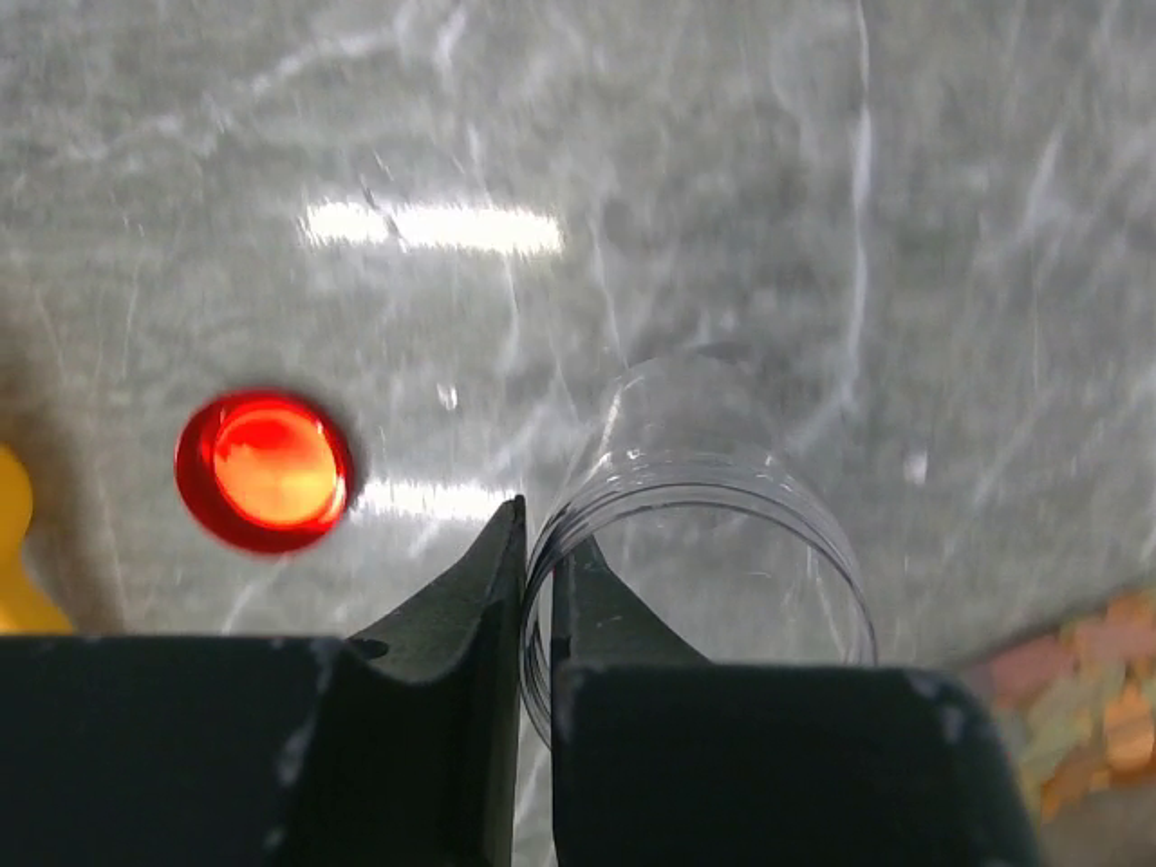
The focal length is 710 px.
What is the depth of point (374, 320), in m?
0.256
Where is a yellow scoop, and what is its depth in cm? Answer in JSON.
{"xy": [38, 618], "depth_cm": 26.2}
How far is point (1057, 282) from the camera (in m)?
0.244
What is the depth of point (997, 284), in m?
0.245
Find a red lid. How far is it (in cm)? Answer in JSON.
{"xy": [262, 468], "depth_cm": 27.0}
